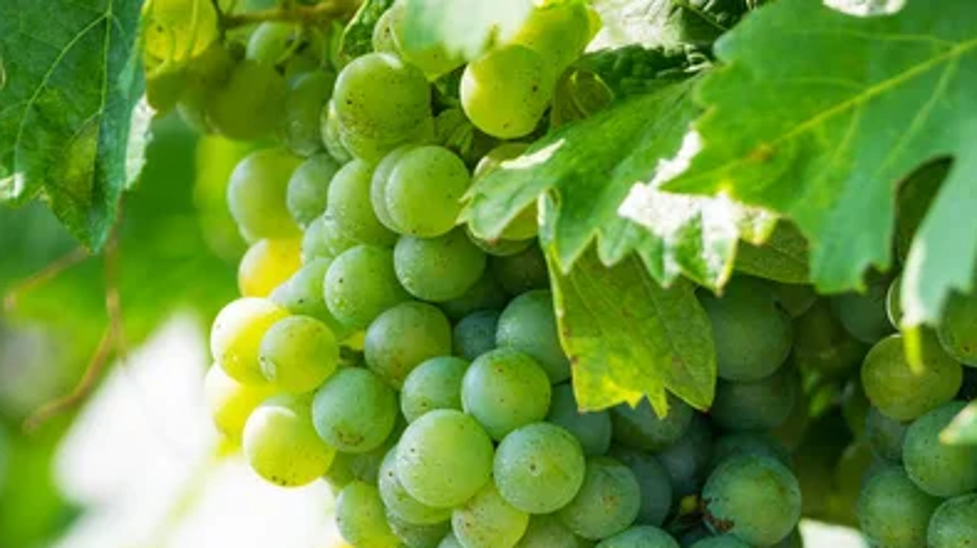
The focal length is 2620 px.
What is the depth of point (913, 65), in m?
0.358
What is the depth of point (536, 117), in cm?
39.9
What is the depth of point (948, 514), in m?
0.397
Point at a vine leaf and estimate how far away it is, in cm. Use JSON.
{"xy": [621, 194], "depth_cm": 38.2}
